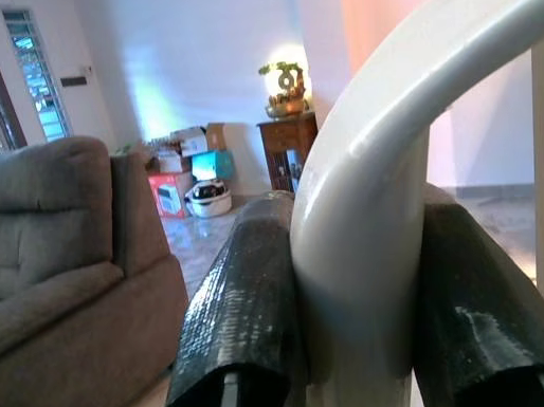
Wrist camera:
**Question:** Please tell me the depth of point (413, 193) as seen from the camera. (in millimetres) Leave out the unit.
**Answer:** 59

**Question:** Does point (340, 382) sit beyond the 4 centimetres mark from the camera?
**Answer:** Yes

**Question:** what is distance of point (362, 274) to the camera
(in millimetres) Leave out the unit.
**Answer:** 61

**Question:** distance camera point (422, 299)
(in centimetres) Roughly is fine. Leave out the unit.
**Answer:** 6

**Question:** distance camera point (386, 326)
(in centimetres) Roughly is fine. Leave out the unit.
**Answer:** 7

